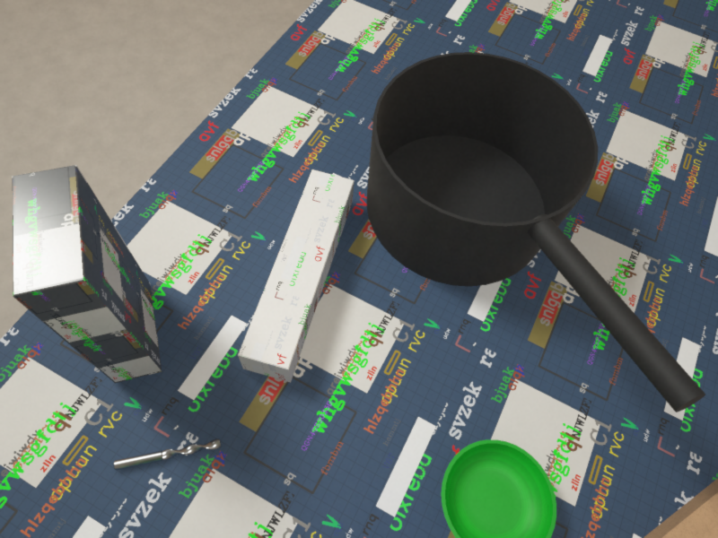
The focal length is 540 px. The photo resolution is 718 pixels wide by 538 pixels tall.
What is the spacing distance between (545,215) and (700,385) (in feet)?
0.759

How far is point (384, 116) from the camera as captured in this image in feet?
1.719

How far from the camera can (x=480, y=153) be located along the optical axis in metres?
0.610

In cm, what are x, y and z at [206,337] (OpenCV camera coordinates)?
(-13.8, 6.2, 49.2)

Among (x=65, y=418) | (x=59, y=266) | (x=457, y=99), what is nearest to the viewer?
(x=59, y=266)

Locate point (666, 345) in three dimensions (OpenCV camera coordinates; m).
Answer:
(0.294, 0.073, 0.518)

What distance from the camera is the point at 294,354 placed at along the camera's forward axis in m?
0.456

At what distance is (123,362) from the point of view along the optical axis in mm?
435

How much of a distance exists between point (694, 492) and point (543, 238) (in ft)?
0.831

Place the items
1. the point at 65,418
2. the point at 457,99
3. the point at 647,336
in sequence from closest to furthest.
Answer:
1. the point at 647,336
2. the point at 65,418
3. the point at 457,99

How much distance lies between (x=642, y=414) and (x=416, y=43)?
503mm

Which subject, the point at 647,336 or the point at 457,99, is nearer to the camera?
the point at 647,336

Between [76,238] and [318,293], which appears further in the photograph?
[318,293]

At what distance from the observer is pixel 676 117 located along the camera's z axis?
26.07 inches

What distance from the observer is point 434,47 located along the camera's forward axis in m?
0.694

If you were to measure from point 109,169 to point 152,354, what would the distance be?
1.447 meters

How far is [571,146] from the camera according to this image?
20.49 inches

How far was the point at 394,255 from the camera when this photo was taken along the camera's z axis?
54.0cm

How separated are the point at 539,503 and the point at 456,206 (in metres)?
0.293

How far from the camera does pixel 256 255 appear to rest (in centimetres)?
53.5

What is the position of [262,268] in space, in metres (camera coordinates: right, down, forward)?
(-0.094, 0.000, 0.529)

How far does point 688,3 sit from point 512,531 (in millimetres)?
765
